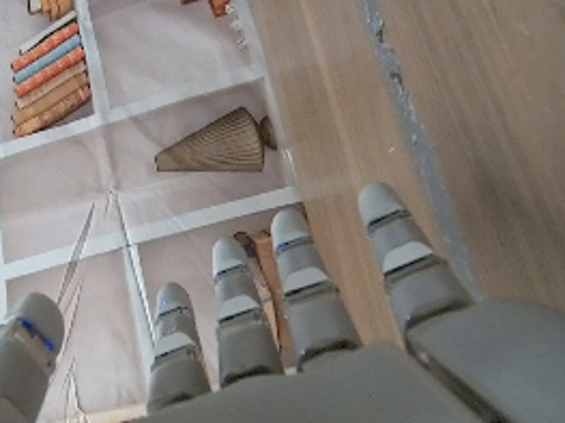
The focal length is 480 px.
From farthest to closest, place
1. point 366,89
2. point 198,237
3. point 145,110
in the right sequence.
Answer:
point 145,110 > point 198,237 > point 366,89

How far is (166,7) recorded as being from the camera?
2.032 feet

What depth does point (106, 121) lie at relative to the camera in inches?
21.85

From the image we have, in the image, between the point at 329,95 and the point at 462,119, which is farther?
the point at 329,95

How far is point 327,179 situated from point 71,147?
0.307 meters

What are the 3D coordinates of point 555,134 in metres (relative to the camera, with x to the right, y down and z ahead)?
(0.079, -0.021, 0.181)

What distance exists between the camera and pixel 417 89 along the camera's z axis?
0.260 metres

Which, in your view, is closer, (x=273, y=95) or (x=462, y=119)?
(x=462, y=119)

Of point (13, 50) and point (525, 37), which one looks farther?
point (13, 50)

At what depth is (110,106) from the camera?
563 millimetres

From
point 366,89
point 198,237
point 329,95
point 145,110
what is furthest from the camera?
point 145,110

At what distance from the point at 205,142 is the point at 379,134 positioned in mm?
278

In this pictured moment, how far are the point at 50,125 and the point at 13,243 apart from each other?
14.7cm

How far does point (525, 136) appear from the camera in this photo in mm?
194

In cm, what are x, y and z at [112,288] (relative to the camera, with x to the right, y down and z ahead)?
(-17.9, 7.5, 47.9)

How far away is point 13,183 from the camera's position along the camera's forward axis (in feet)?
1.699

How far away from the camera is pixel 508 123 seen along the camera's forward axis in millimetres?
202

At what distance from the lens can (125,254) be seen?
1.622 feet

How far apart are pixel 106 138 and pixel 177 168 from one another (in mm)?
97

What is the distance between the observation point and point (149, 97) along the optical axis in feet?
1.870

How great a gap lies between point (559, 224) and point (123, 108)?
483 millimetres

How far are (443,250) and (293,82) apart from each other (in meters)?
0.266

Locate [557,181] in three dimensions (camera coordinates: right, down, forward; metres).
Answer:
(0.082, -0.007, 0.184)
